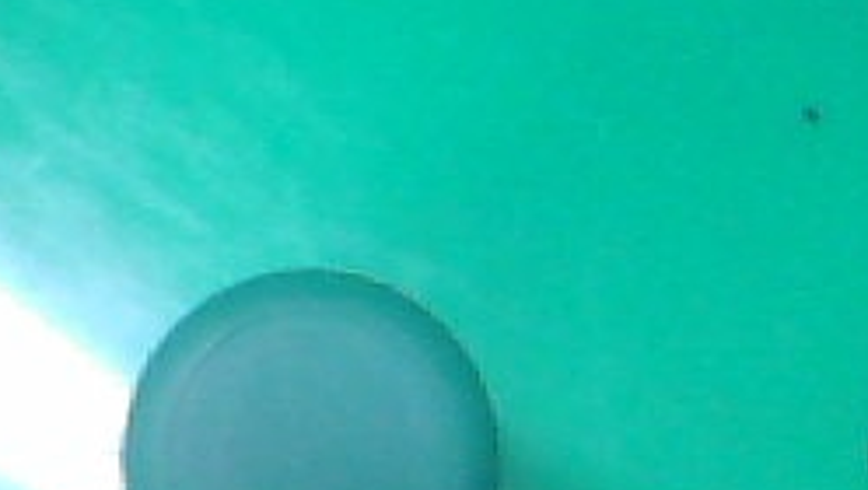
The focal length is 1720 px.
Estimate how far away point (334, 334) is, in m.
0.18
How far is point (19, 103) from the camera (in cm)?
25.8
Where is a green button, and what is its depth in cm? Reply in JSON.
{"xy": [309, 453], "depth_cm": 17.3}
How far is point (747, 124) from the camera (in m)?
0.26
